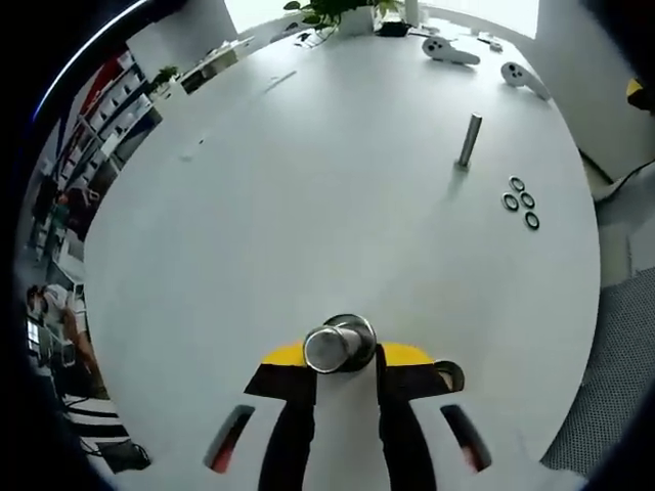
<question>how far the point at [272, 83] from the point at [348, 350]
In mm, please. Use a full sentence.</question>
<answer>The distance from the point at [272, 83] to the point at [348, 350] is 493 mm.</answer>
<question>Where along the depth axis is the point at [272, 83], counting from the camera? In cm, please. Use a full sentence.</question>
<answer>The point at [272, 83] lies at roughly 33.9 cm from the camera.</answer>
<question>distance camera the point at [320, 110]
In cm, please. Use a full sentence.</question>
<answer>The camera is separated from the point at [320, 110] by 24.7 cm.</answer>
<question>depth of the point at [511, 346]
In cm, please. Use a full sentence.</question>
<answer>Relative to the camera, the point at [511, 346] sits at a depth of 11.1 cm.</answer>
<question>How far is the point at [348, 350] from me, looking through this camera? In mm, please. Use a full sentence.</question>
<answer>Along the camera's viewing axis, the point at [348, 350] is 74 mm out.</answer>
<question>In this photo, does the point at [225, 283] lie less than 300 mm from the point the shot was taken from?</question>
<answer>yes</answer>
